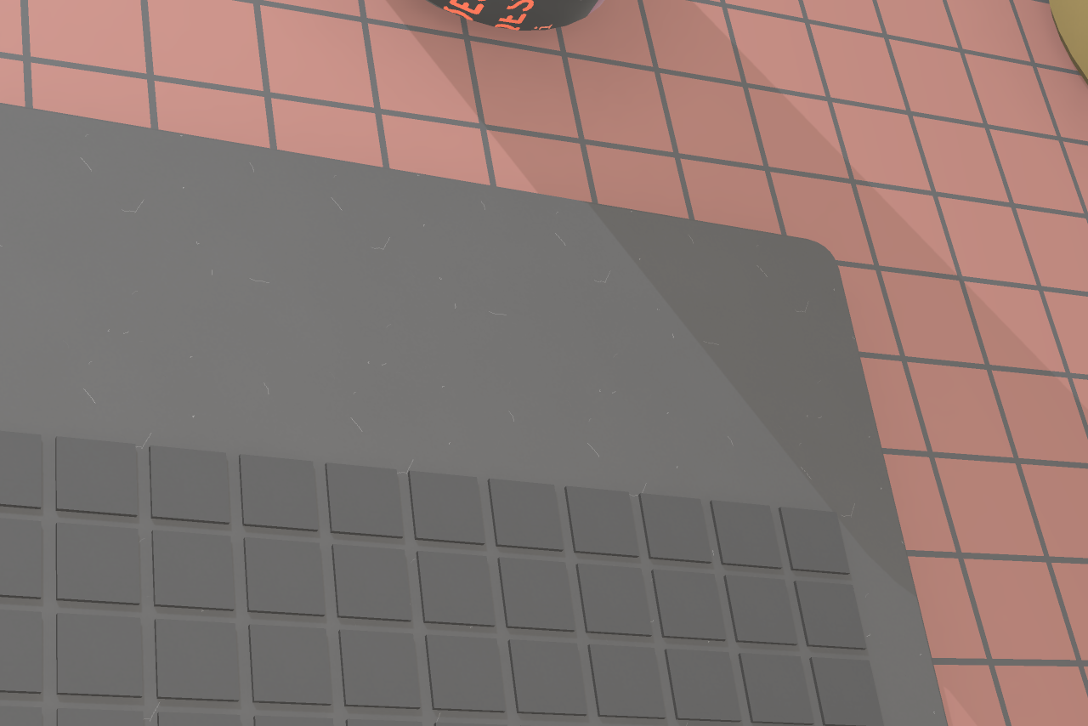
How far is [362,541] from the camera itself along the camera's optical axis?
1.343 ft

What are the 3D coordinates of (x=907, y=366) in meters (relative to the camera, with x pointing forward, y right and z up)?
(0.525, 0.098, -0.001)

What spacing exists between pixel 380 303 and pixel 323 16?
0.307ft

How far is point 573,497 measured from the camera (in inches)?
17.24

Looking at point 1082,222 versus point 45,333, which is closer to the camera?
point 45,333

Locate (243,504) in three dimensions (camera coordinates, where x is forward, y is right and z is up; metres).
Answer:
(0.400, -0.061, -0.029)

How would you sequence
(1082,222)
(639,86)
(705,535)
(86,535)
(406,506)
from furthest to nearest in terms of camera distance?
1. (1082,222)
2. (639,86)
3. (705,535)
4. (406,506)
5. (86,535)

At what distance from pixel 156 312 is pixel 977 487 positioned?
0.734 feet

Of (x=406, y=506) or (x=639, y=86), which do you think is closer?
(x=406, y=506)

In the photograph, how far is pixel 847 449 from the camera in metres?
0.484

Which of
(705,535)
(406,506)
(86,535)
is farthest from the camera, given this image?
(705,535)

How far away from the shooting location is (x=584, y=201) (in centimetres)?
48.8

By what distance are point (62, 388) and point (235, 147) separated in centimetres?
7.9

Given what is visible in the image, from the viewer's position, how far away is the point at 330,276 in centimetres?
44.0

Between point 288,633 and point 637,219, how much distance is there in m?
0.155

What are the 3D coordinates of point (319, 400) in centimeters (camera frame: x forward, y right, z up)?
(42.2, -4.9, -0.8)

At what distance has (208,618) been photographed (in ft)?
1.263

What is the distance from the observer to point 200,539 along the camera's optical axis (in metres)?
0.392

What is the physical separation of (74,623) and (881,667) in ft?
0.616

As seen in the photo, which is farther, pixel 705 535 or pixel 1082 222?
pixel 1082 222

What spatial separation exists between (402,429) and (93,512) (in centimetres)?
7.3

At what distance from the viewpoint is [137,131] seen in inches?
17.22

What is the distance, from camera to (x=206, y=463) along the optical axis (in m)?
0.401
